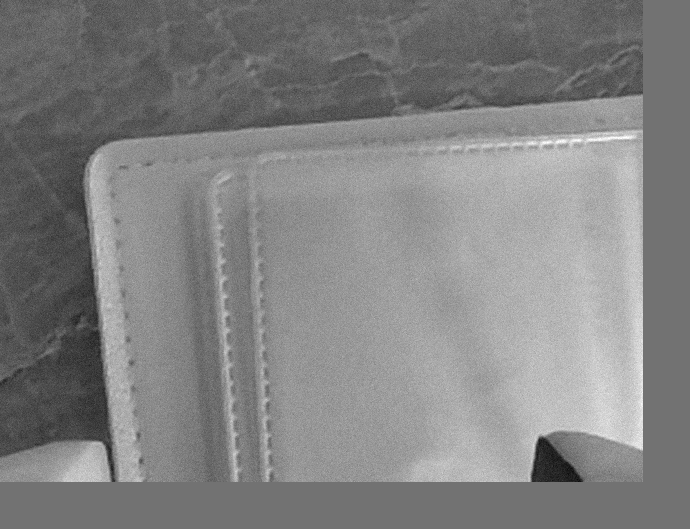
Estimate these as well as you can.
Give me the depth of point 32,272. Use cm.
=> 11.6
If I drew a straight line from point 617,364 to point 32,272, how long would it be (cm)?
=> 7.9
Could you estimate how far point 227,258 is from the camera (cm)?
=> 10.9
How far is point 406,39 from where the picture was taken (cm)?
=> 12.5
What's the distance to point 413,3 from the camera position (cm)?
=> 12.5
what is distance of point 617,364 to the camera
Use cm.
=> 12.1
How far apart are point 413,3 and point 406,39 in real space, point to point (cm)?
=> 0.5
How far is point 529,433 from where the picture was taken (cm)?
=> 11.8
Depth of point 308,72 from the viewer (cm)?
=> 12.3
